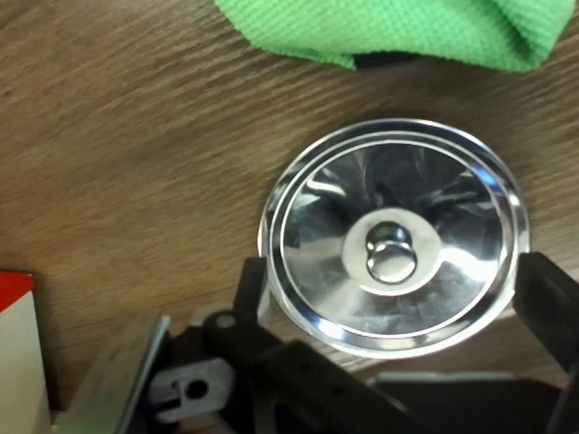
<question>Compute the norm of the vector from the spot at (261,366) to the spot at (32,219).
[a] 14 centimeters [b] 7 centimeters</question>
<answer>[a]</answer>
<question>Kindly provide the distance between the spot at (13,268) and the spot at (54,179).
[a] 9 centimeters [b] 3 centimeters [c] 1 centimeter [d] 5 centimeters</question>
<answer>[d]</answer>
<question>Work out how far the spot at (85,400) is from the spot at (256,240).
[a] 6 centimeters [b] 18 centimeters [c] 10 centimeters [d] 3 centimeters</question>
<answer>[c]</answer>
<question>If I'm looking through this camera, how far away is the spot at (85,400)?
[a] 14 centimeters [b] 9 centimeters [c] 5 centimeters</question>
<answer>[b]</answer>
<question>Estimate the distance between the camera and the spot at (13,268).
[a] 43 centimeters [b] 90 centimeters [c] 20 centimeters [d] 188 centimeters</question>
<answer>[c]</answer>
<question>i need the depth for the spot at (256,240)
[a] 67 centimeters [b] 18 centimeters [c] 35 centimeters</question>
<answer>[b]</answer>
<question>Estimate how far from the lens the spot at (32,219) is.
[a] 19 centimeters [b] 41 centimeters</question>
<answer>[a]</answer>
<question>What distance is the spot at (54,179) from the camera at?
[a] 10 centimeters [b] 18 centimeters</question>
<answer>[b]</answer>
